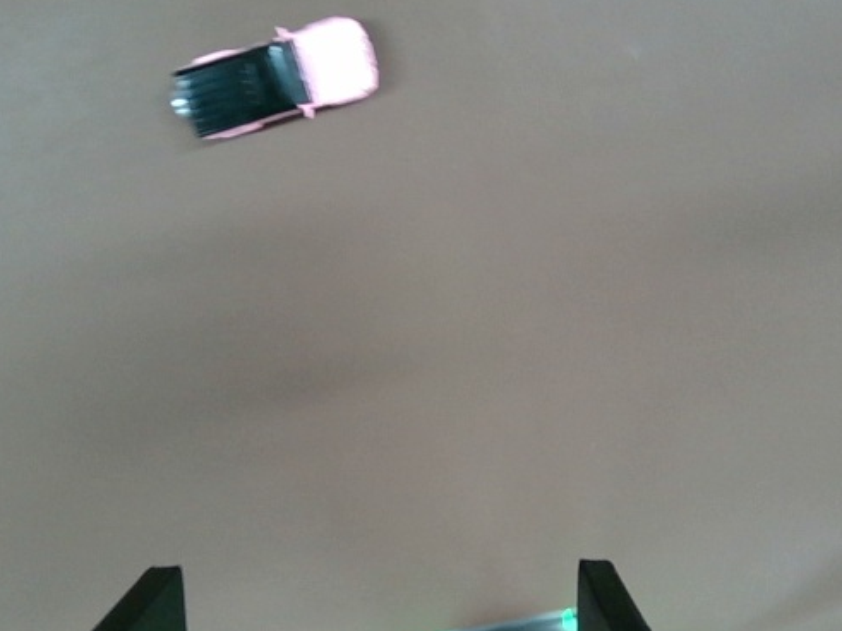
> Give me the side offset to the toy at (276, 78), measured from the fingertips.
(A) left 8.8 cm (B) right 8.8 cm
(A) left 8.8 cm
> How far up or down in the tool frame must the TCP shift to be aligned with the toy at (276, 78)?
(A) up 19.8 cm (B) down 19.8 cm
(A) up 19.8 cm
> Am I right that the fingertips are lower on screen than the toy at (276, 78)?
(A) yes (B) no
(A) yes
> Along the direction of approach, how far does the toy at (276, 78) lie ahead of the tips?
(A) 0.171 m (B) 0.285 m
(B) 0.285 m
